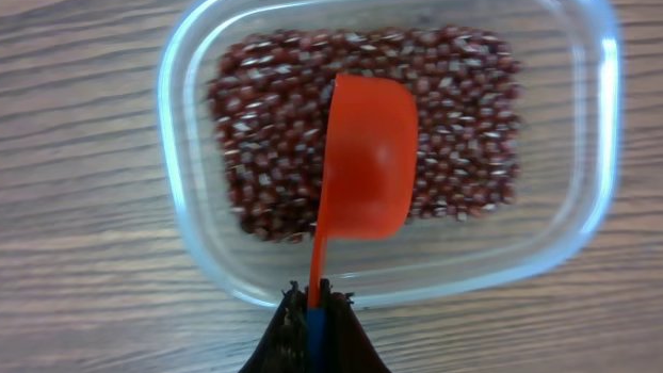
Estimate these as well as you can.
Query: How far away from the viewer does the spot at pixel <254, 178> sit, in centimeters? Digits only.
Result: 15.3
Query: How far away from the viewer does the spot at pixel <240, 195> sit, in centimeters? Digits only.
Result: 15.4
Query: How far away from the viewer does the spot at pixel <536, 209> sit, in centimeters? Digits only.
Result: 20.7
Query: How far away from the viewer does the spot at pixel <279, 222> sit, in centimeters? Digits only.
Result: 15.8
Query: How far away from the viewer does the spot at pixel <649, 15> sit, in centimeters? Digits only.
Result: 19.4
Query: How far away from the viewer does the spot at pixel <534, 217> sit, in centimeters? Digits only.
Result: 20.8
